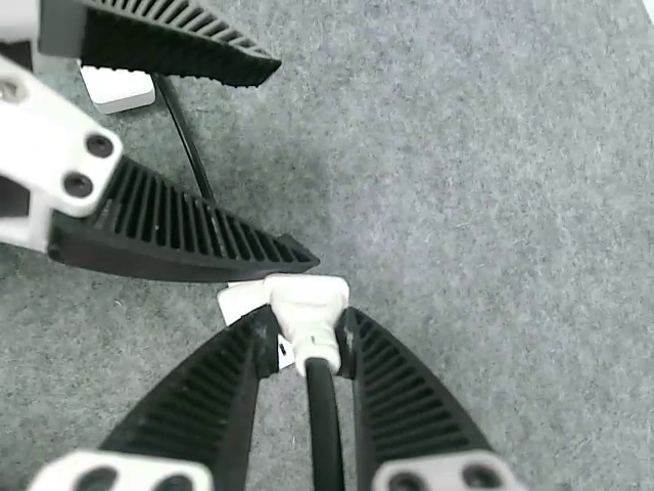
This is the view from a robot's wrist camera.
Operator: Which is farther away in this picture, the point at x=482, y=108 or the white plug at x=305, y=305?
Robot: The point at x=482, y=108
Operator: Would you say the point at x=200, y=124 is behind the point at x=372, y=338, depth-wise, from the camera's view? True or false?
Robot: True
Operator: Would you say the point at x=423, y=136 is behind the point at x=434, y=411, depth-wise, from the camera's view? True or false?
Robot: True
